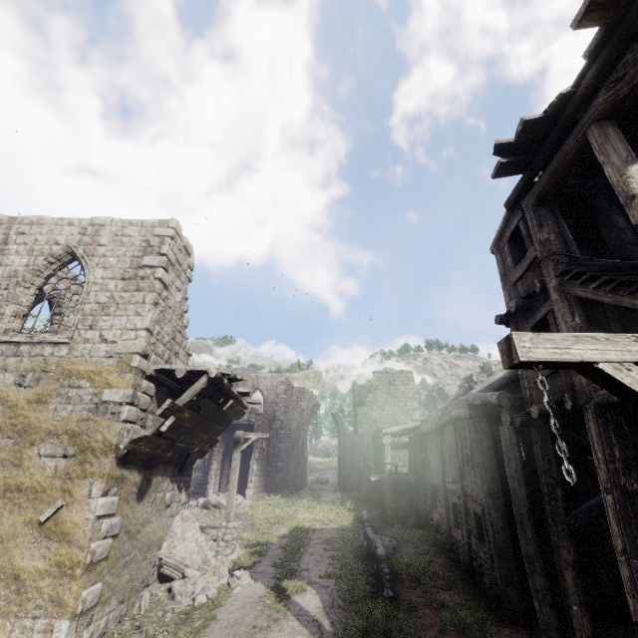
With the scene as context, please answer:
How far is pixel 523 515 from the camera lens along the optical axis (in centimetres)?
759

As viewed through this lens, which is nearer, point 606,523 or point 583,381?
point 583,381

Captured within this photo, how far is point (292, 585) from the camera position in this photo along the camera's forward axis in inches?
389

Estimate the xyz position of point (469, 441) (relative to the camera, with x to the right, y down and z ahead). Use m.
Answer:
(5.21, 4.24, 11.09)

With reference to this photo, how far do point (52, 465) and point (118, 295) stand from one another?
15.1ft

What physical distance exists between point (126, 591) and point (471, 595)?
9.71m

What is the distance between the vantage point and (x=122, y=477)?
8.01 meters

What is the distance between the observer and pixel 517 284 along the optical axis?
29.6ft

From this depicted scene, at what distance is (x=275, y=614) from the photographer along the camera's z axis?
8227 millimetres

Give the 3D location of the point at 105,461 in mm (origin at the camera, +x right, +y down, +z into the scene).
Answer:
(-5051, 3355, 7535)

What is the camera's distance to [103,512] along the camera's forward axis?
724cm

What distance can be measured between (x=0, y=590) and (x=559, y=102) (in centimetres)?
1495

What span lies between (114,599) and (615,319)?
13137 mm

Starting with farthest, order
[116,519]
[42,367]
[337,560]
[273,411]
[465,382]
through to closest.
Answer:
[465,382], [273,411], [337,560], [42,367], [116,519]

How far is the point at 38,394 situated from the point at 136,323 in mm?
2825

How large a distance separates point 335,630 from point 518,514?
5.09 m

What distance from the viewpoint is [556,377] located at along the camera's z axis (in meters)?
7.30

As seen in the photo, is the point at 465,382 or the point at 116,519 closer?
the point at 116,519

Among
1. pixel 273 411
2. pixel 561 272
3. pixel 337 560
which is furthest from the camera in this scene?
pixel 273 411

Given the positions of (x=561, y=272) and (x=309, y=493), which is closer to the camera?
(x=561, y=272)

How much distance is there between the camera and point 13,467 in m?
7.44

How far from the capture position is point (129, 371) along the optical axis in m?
8.48

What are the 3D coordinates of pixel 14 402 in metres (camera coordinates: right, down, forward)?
(-7.70, 2.11, 8.07)
